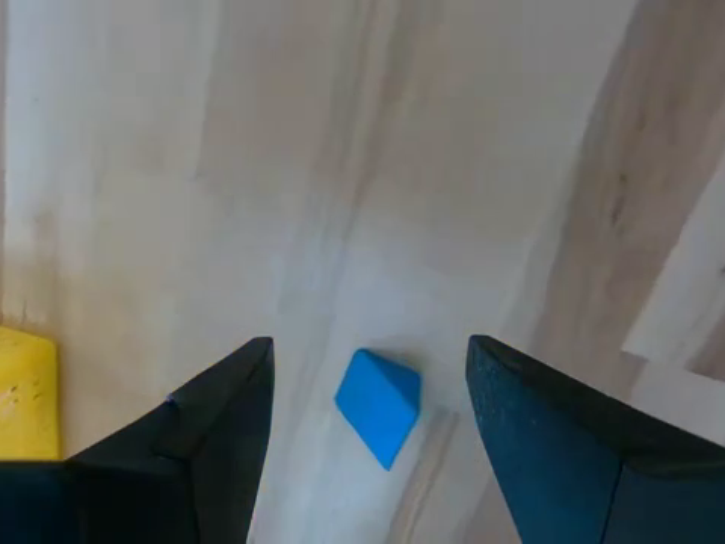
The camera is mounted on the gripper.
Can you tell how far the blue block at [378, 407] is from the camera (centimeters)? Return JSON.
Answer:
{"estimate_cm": 19.3}
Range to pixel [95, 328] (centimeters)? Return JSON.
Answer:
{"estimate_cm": 22.3}
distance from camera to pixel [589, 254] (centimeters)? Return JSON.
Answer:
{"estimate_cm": 18.1}
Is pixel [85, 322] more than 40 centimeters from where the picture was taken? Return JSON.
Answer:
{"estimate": false}
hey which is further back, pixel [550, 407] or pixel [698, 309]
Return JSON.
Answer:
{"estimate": "pixel [698, 309]"}
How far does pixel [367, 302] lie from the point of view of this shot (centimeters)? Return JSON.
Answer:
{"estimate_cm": 19.9}
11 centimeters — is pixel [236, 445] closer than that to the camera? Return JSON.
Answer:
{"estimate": true}
